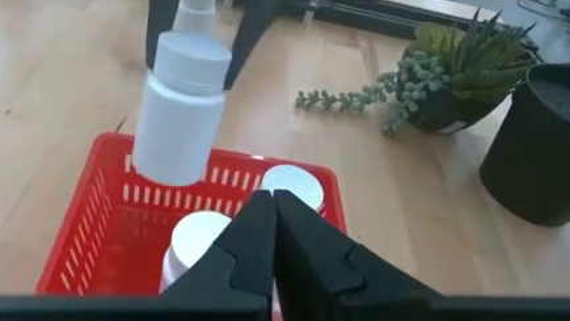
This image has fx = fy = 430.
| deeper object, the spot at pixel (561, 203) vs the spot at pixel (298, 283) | spot at pixel (561, 203) |
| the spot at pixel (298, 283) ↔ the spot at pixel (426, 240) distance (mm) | 286 |
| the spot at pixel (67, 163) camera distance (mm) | 298 |
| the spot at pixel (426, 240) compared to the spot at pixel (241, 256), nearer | spot at pixel (241, 256) |
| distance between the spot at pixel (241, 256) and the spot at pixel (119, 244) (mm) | 220 |
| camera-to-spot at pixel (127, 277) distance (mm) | 251 |
